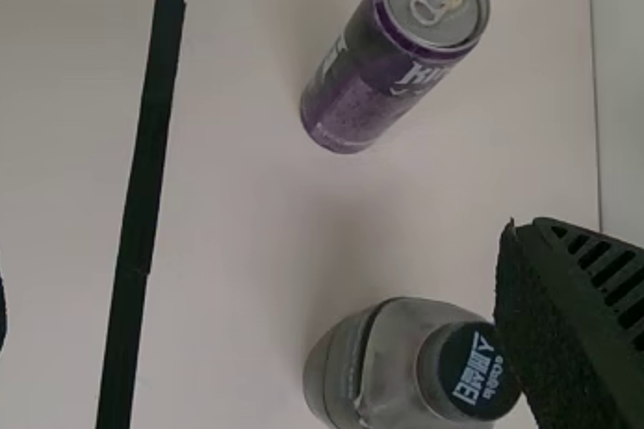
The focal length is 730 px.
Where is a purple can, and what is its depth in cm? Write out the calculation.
Pixel: (422, 15)
Edge pixels: (354, 16), (428, 89)
Size in pixels = √((428 - 354)² + (89 - 16)²) = 104 px
Actual size ≈ 5.2 cm
Depth = focal length × actual size / size in pixels = 730 × 5.2 / 104 = 36.5 cm
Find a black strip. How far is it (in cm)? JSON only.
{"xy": [141, 207], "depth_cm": 43.3}
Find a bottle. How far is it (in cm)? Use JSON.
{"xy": [409, 374], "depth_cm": 30.5}
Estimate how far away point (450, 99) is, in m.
0.504
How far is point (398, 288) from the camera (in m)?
0.460
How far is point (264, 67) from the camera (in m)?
0.476
